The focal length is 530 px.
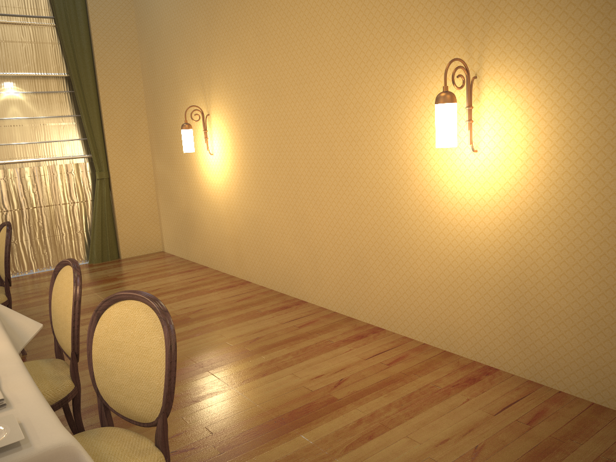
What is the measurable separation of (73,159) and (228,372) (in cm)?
441

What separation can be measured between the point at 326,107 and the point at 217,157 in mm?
1862

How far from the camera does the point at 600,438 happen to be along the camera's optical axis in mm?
2428

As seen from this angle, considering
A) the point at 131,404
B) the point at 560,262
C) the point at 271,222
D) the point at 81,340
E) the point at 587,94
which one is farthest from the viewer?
the point at 271,222

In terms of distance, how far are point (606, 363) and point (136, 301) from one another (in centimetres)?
226

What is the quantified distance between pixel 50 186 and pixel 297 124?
3.70 metres

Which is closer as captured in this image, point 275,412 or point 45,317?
point 275,412

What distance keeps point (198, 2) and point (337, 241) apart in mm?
2932

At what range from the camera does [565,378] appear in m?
2.83

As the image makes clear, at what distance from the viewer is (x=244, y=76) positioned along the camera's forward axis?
4857 millimetres

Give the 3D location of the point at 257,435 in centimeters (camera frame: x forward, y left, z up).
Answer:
(263, 25, -101)

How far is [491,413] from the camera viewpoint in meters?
2.69

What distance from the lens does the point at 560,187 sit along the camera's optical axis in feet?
8.81

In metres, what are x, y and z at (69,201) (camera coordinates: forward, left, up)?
(6.59, 2.95, 0.37)

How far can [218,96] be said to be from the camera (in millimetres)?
5294

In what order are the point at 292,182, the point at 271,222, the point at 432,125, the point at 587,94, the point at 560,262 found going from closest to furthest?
the point at 587,94, the point at 560,262, the point at 432,125, the point at 292,182, the point at 271,222

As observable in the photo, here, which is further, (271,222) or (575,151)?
(271,222)

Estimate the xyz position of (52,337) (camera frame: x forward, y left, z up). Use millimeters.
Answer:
(4186, 2004, -833)

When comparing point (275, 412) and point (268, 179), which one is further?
point (268, 179)

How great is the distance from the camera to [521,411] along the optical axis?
8.82 feet

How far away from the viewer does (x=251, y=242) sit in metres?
5.24

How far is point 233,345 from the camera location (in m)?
3.78

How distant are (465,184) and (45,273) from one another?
17.1ft
